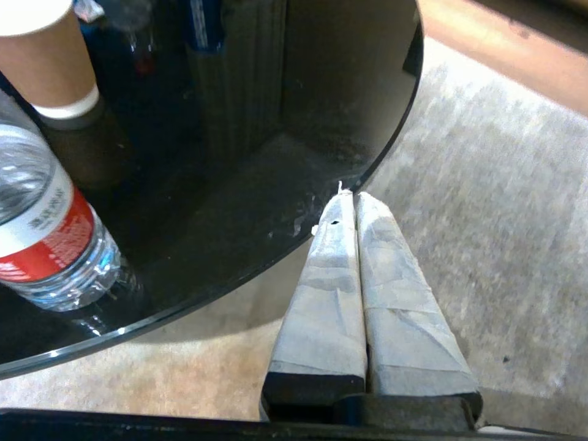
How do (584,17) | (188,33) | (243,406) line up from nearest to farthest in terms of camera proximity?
(188,33) < (243,406) < (584,17)

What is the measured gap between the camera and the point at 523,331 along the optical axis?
2.507 feet

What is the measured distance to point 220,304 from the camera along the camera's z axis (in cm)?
75.3

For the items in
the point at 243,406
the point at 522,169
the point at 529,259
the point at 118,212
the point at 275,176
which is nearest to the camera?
the point at 118,212

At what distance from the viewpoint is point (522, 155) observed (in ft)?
3.291

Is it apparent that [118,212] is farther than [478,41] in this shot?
No

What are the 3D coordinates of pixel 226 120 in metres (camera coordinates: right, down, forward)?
(-0.066, -0.097, 0.393)

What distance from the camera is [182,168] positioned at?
1.184ft

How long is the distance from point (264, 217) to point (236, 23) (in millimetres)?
269

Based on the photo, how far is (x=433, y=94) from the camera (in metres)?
1.090

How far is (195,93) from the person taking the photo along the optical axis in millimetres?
410

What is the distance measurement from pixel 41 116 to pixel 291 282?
0.516 m

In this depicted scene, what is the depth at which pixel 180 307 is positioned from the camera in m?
0.296

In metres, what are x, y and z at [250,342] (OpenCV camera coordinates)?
(-0.079, 0.223, 0.723)

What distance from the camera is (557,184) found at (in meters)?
0.962

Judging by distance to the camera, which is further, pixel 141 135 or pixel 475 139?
pixel 475 139

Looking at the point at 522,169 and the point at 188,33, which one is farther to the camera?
the point at 522,169

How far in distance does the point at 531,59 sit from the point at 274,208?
1.290 m

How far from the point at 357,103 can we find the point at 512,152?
77.6 centimetres

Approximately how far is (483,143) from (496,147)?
0.035 metres

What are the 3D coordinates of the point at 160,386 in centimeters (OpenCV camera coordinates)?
(-22.5, 28.3, 67.8)

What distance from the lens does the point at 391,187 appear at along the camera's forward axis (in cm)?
91.8

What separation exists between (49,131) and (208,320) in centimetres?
46.1
